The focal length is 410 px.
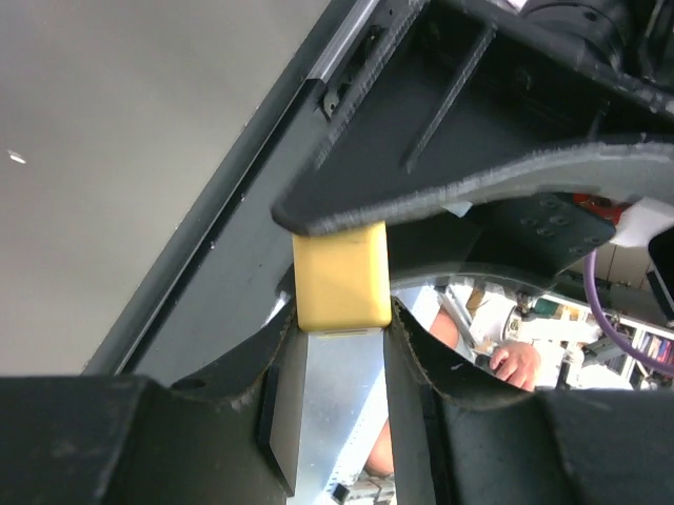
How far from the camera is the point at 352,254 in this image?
0.384 ft

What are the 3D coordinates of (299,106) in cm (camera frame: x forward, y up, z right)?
(41.2, 14.7, -4.3)

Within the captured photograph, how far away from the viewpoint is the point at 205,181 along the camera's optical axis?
0.354 metres

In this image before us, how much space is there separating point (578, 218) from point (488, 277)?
0.044m

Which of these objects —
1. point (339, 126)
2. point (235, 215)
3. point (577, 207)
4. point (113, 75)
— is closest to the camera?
point (339, 126)

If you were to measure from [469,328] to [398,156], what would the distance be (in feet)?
3.150

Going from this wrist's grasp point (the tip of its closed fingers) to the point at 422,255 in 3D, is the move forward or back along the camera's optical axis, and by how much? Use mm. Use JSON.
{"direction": "forward", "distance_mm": 27}

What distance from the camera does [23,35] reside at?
23.1 centimetres

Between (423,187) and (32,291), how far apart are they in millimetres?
284

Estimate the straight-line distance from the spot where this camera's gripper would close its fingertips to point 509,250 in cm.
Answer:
8.6

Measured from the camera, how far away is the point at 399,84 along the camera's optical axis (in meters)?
0.119

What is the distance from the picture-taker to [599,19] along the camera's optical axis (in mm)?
162

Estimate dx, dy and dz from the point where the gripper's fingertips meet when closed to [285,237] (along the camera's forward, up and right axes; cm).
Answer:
(29.8, 3.6, -6.2)

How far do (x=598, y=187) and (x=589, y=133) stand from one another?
0.053ft

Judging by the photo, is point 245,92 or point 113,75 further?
point 245,92

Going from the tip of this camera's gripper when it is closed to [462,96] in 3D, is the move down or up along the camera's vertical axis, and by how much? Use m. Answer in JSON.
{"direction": "up", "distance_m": 0.065}

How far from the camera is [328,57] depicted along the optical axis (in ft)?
1.387

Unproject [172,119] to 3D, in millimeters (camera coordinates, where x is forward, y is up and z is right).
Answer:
(314, 103, -131)

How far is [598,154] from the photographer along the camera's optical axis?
107 mm

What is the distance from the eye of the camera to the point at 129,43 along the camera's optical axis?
0.274 meters

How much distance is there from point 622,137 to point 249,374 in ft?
0.365

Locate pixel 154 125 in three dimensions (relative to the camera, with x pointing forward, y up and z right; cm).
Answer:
(30.4, 9.5, -14.0)

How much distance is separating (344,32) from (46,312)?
0.375 m

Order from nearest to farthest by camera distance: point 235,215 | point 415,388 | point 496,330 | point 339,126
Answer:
point 415,388, point 339,126, point 235,215, point 496,330

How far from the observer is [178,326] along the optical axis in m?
0.370

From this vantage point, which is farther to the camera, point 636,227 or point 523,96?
point 636,227

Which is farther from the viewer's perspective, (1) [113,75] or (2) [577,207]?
(1) [113,75]
